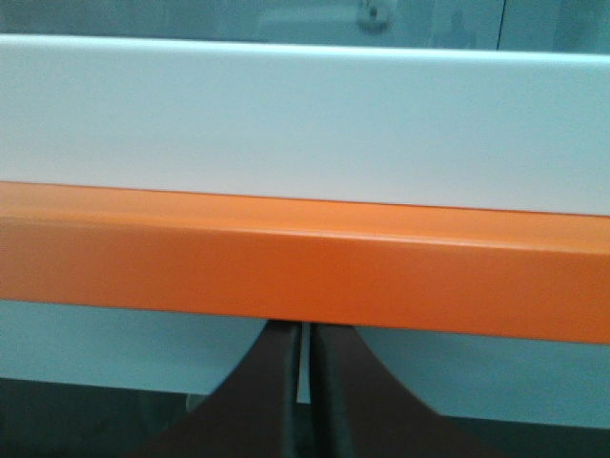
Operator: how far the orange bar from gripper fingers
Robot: The orange bar is located 5.2 cm from the end effector's fingertips.
